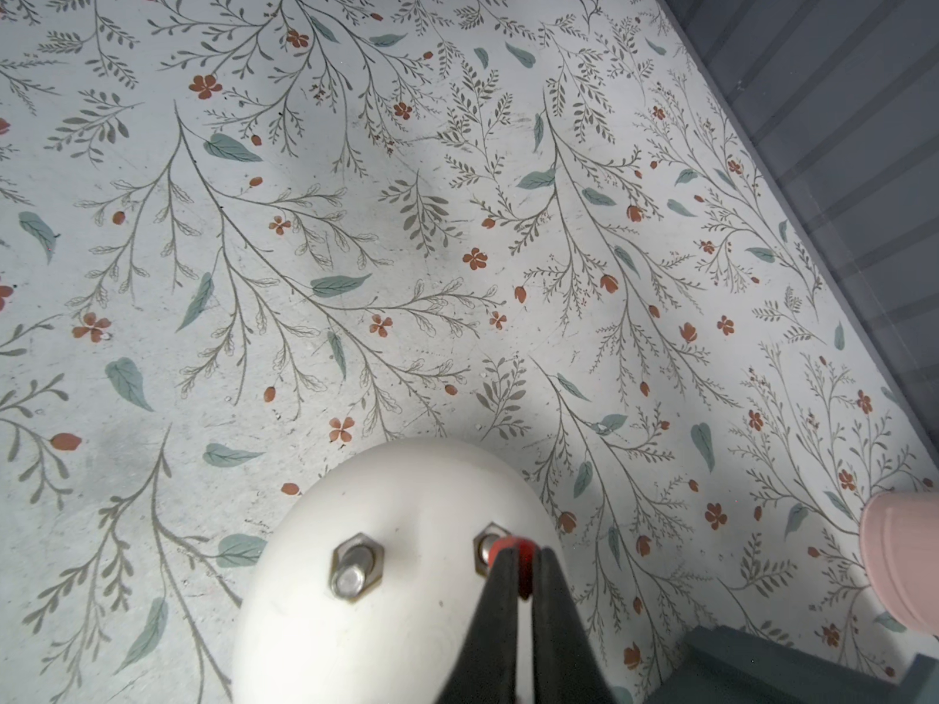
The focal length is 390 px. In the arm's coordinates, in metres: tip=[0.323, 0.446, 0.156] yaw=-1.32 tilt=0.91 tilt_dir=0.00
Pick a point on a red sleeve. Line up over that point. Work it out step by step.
Red sleeve: at (520, 546)
Going straight down, the gripper lands at: (451, 546)
Offset right in the picture ≈ -0.004 m
Offset up in the picture ≈ 0.005 m
Picture right, in the arm's axes = (cos(yaw), sin(yaw)) = (cos(-1.32), sin(-1.32)) = (0.248, -0.969)
Picture up, in the arm's axes = (-sin(yaw), cos(yaw)) = (0.969, 0.248)
Move = offset right × picture right + offset up × picture up = -0.004 × (0.248, -0.969) + 0.005 × (0.969, 0.248) = (0.004, 0.005) m
Target = tip + move = (0.323, 0.446) + (0.004, 0.005) = (0.327, 0.451) m
Length of the move = √(0.004² + 0.005²) = 0.006 m
Lined up already (within 0.02 m)? 0.006 < 0.02, so yes
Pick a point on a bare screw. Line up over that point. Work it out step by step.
Bare screw: at (353, 572)
Going straight down, the gripper lands at: (451, 546)
Offset right in the picture ≈ -0.042 m
Offset up in the picture ≈ -0.002 m
Picture right, in the arm's axes = (cos(yaw), sin(yaw)) = (cos(-1.32), sin(-1.32)) = (0.248, -0.969)
Picture up, in the arm's axes = (-sin(yaw), cos(yaw)) = (0.969, 0.248)
Move = offset right × picture right + offset up × picture up = -0.042 × (0.248, -0.969) + (-0.002) × (0.969, 0.248) = (-0.012, 0.040) m
Target = tip + move = (0.323, 0.446) + (-0.012, 0.040) = (0.311, 0.486) m
Length of the move = √((-0.012)² + 0.040²) = 0.042 m
Lined up already (within 0.02 m)? 0.042 ≥ 0.02, so no
